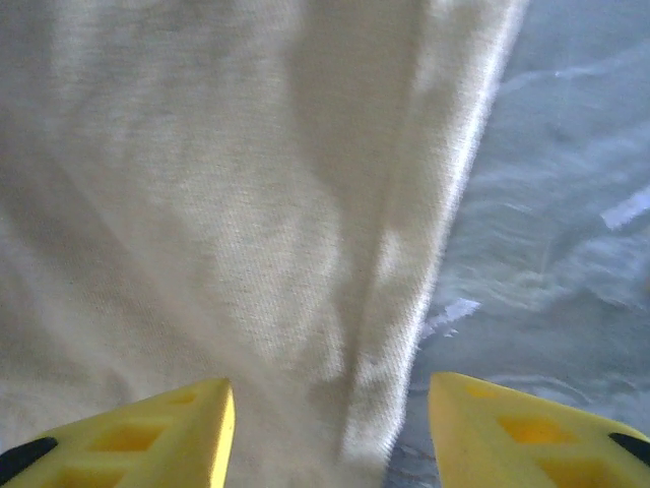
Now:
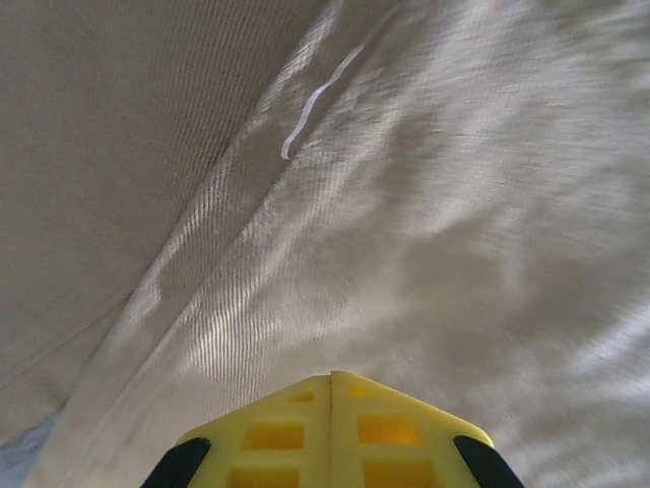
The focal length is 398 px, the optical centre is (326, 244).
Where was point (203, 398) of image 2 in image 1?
[137, 315]
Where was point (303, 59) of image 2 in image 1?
out of view
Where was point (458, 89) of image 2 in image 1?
out of view
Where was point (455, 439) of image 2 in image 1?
on the gripper
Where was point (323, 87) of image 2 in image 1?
out of view
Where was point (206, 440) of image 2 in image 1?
on the gripper
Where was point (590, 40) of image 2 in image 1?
out of view
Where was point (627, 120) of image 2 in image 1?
out of view
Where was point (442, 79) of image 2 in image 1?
out of view
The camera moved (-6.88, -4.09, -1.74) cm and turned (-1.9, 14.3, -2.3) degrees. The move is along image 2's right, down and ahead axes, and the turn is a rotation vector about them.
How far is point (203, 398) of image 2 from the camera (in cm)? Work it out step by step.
Match in image 1: (137, 315)
Lens distortion: small
With the camera's turn undone = (137, 315) rotated by (1.9, -14.3, 2.3) degrees = (-6, 301)
Disparity in x = -6 - 203 = -209 px
Pixels from centre = -6 - 326 = -332 px
Depth = (focal length * move right - pixels from centre * move ahead) / disparity = (398 * (-6.88) - (-332) * (-1.74)) / (-209) = (-2738.24 - 577.68) / (-209) = -3315.92 / (-209) = 15.9 cm
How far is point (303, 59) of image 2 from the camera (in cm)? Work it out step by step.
Match in image 1: out of view, so can't triangulate
Depth by eye: about 10.0 cm
